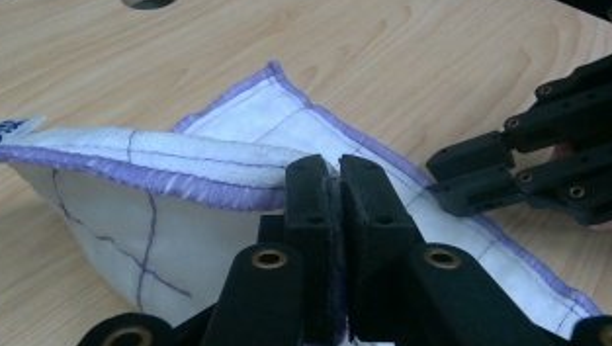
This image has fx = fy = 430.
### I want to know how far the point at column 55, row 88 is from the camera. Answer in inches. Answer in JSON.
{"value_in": 11.1}

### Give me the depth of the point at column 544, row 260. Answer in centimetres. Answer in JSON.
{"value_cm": 21.9}

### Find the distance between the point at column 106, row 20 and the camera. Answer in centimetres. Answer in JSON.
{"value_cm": 33.2}

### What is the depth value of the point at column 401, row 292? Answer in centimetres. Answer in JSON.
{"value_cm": 7.7}

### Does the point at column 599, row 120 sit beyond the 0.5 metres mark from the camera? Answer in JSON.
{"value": false}

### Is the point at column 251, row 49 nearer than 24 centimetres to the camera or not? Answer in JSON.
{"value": false}

